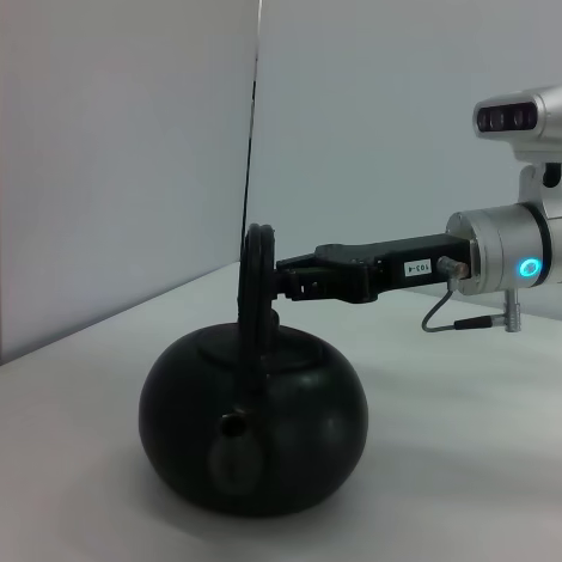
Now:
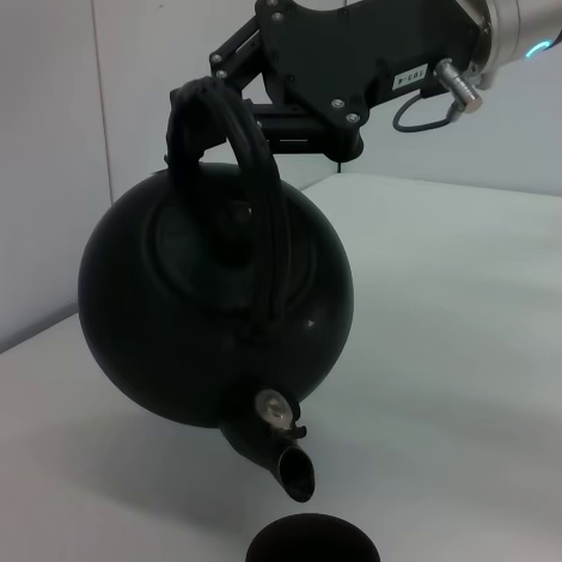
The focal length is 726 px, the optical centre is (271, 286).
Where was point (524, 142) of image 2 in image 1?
hidden
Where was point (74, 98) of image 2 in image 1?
out of view
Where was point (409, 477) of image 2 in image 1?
out of view
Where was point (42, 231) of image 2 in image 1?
out of view
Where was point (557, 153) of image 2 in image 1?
hidden
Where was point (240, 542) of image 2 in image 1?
out of view
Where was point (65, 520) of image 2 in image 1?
out of view
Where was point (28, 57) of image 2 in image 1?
out of view
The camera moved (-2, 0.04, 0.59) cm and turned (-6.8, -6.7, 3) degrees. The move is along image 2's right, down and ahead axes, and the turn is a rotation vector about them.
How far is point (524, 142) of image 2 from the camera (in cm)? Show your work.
Same point in image 1: hidden, so can't triangulate
Depth ≈ 82.0 cm
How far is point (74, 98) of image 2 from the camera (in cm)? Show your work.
Same point in image 1: out of view, so can't triangulate
Depth ≈ 52.9 cm
